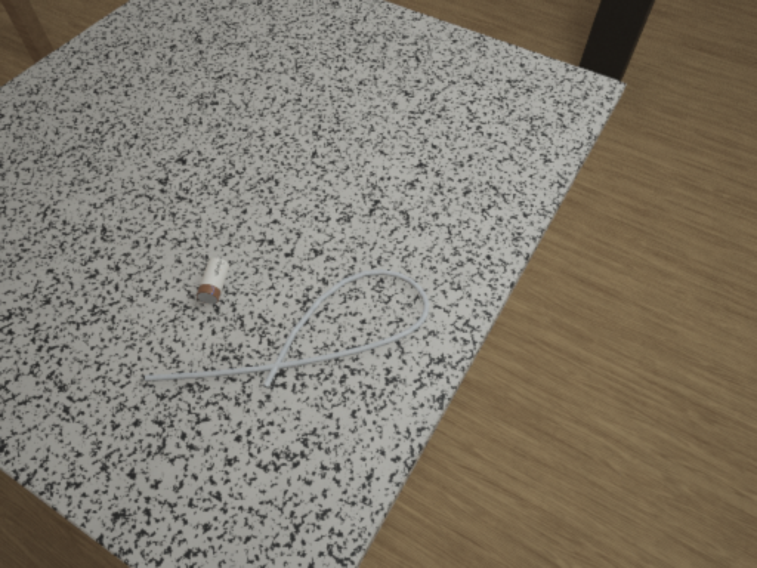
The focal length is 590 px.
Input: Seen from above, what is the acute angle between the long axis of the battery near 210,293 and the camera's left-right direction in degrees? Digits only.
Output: 83
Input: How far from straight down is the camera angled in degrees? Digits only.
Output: 34
